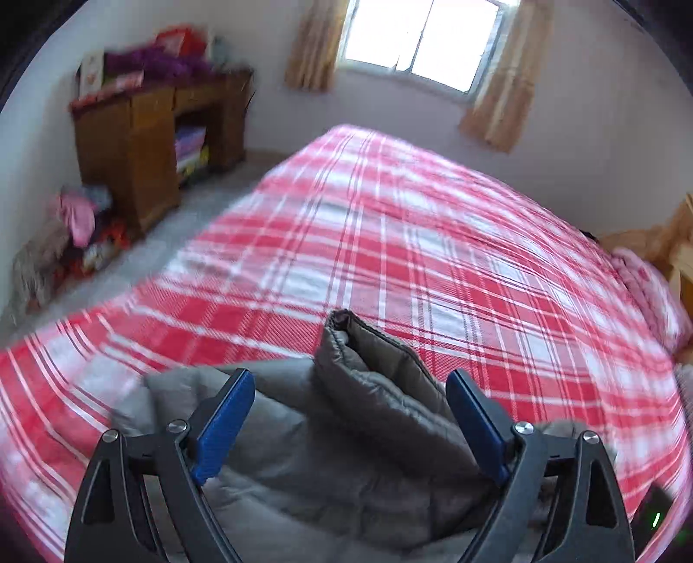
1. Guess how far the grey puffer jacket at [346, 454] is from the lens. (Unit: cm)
Roughly 14.5cm from the viewpoint.
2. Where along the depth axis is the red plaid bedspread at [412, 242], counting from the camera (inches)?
15.3in or so.
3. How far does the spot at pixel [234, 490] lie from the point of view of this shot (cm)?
11.6cm from the camera.
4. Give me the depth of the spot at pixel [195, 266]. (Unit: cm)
That's 26.2cm.
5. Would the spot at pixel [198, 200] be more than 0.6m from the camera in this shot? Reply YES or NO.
YES
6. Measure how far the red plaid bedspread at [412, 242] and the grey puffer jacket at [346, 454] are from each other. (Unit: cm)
31.8cm
